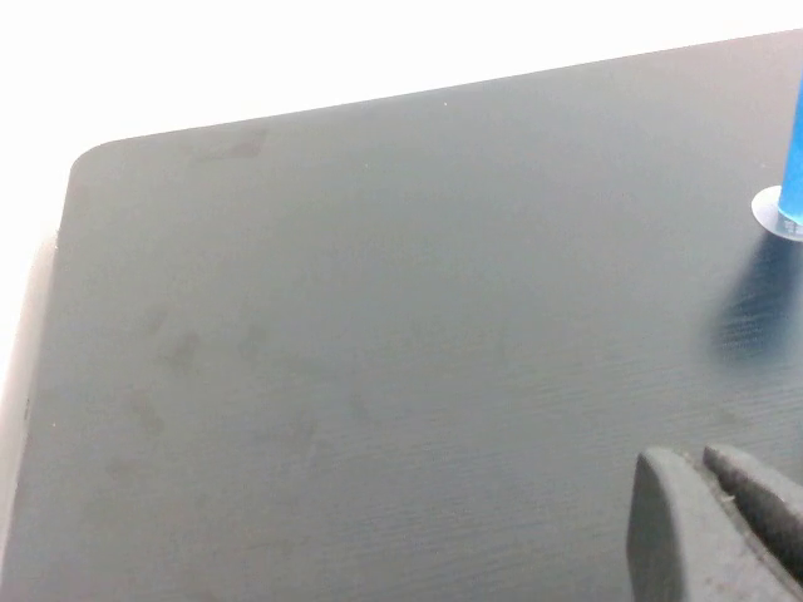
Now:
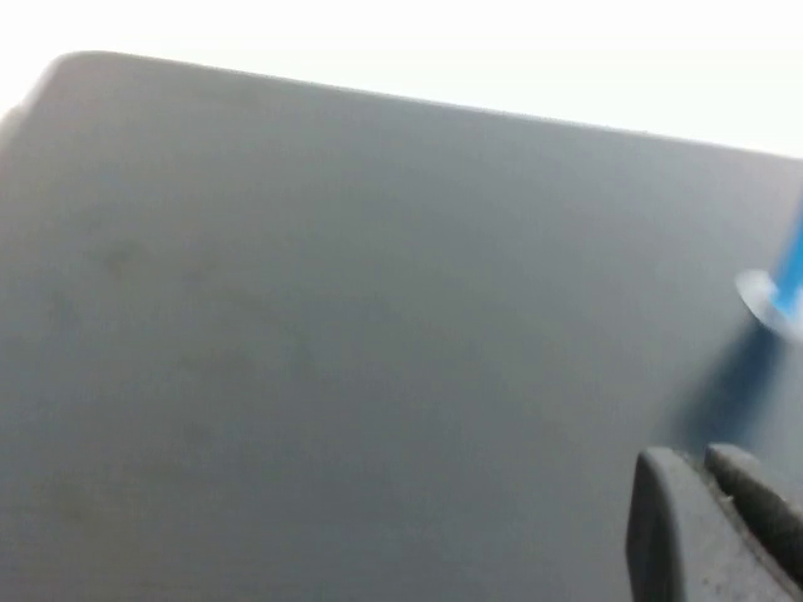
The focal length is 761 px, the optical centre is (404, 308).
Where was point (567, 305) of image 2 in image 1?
[587, 272]
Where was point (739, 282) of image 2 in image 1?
[745, 196]
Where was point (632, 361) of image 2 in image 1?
[658, 312]
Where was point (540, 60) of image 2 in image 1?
[505, 16]
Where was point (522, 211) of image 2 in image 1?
[525, 185]
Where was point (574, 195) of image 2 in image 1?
[570, 151]
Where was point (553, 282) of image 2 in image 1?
[570, 253]
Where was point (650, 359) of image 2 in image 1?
[674, 305]
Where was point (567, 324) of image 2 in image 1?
[591, 292]
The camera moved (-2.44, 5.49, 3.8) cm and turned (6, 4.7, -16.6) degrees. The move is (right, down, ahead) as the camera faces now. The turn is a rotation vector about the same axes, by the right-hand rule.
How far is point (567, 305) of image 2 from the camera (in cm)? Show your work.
Match in image 1: (587, 272)
Lens distortion: small
Corrected for the turn = (587, 272) rotated by (-6, -4.7, 16.6) degrees = (515, 395)
Parallax in y = 395 − 305 = 90 px
Pixels from centre = 395 − 308 = 87 px
Depth = (focal length × move down − pixels from centre × move ahead) / parallax = (761 × 5.49 − 87 × 3.8) / 90 = (4177.89 − 330.6) / 90 = 3847.29 / 90 = 42.7 cm
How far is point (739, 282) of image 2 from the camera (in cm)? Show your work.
Match in image 1: (745, 196)
Lens distortion: small
Corrected for the turn = (745, 196) rotated by (-6, -4.7, 16.6) degrees = (678, 367)
Parallax in y = 367 − 282 = 85 px
Pixels from centre = 367 − 308 = 59 px
Depth = (focal length × move down − pixels from centre × move ahead) / parallax = (761 × 5.49 − 59 × 3.8) / 85 = (4177.89 − 224.2) / 85 = 3953.69 / 85 = 46.5 cm
